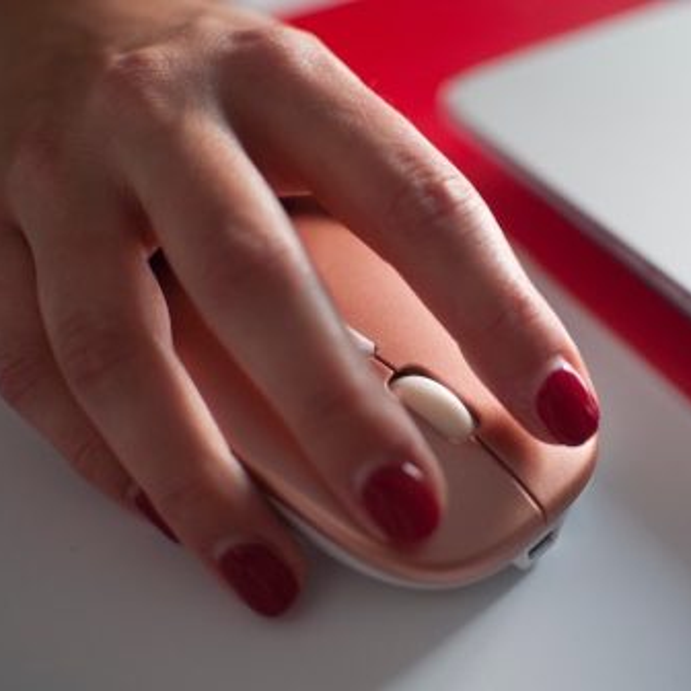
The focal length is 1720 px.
[request] What depth does the camera see the mouse scroll wheel at [434, 406] at? Round it.
[reply] 30 cm
